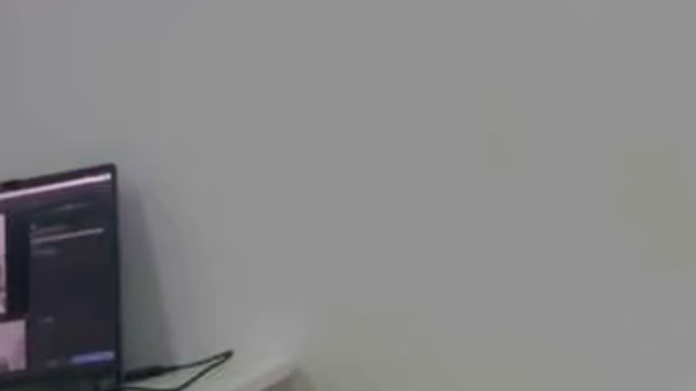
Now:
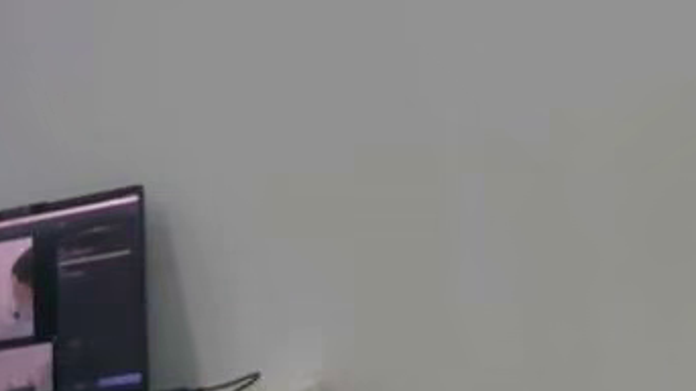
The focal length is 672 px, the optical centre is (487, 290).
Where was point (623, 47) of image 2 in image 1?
[594, 32]
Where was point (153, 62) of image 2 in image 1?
[126, 39]
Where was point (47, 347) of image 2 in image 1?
[20, 324]
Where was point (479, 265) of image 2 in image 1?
[451, 246]
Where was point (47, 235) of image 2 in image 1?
[19, 212]
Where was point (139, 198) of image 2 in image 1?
[111, 177]
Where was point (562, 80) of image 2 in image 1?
[534, 64]
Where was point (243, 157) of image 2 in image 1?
[217, 137]
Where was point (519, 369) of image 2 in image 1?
[490, 349]
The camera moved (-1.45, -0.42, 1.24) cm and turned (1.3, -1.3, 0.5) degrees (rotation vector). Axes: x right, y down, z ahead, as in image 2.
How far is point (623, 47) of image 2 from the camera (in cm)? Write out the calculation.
Match in image 1: (594, 32)
Lens distortion: small
With the camera's turn undone = (594, 32) rotated by (-1.3, 1.3, -0.5) degrees = (607, 47)
Parallax in x = 607 − 623 = -16 px
Pixels from centre = 607 − 487 = 120 px
Depth = (focal length × move right − pixels from centre × move ahead) ÷ parallax = (672 × (-1.45) − 120 × 1.24) ÷ (-16) = (-974.4 − 148.8) ÷ (-16) = -1123.2 ÷ (-16) = 70.2 cm
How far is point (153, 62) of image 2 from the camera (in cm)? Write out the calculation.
Match in image 1: (126, 39)
Lens distortion: small
With the camera's turn undone = (126, 39) rotated by (-1.3, 1.3, -0.5) degrees = (146, 62)
Parallax in x = 146 − 153 = -7 px, too small to triangulate
Estimated depth ≈ 80.8 cm
